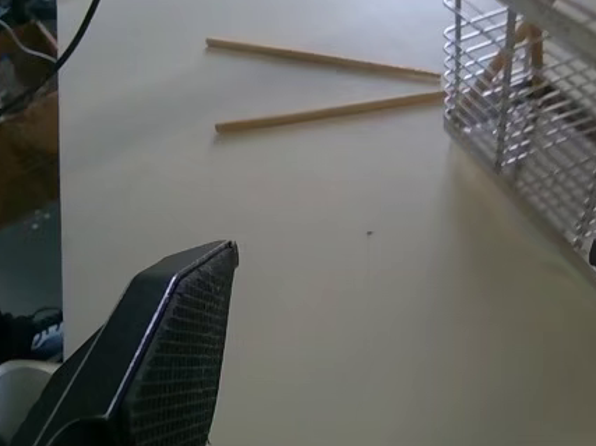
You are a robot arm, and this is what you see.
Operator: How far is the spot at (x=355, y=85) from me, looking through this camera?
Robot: About 17.1 in from the camera.
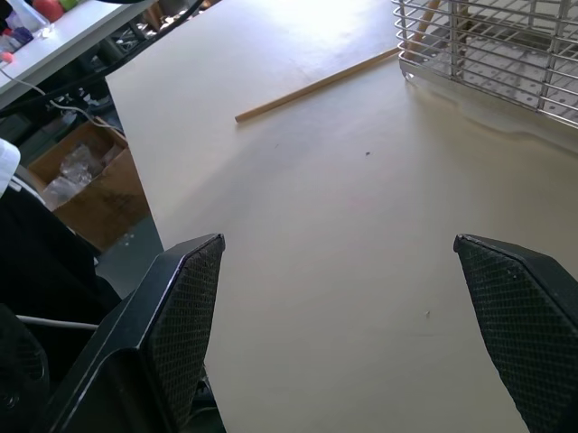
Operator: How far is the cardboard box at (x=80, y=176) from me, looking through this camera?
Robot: About 48.1 in from the camera.
